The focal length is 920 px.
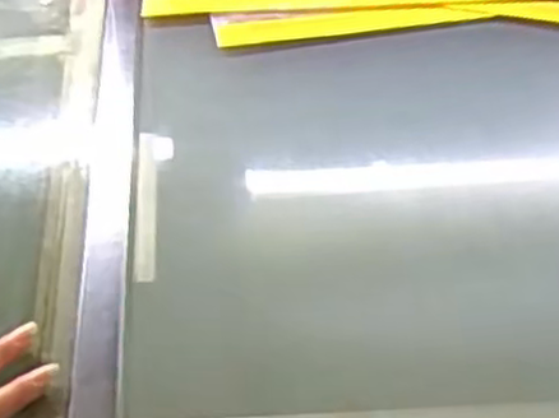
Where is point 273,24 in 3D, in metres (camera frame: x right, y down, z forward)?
(-0.005, -0.159, 0.792)

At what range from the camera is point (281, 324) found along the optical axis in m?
0.603

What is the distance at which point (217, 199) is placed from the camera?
1058mm

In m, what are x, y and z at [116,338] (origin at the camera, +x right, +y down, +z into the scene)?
(-0.101, 0.080, 0.568)

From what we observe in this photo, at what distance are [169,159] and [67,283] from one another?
0.442 meters

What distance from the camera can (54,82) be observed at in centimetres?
74.2

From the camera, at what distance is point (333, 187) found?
103.3 cm

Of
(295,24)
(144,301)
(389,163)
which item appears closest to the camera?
(144,301)

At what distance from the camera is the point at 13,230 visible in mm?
629

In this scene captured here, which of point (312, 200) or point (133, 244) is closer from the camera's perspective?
point (133, 244)

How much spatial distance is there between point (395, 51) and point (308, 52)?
8.2 centimetres

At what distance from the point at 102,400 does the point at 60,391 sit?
0.026 meters

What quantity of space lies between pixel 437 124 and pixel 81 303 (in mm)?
474

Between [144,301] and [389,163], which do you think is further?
[389,163]

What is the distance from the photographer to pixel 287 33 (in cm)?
78.9

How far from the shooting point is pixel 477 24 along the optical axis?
2.668 ft

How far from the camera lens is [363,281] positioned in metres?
0.632

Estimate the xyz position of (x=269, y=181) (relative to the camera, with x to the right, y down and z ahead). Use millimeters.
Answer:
(-11, -31, 1025)

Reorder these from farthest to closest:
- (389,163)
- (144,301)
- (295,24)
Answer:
(389,163) > (295,24) > (144,301)

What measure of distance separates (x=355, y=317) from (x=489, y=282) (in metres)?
0.093

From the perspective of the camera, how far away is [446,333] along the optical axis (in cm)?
59.5

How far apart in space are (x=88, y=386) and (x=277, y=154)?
0.473 meters
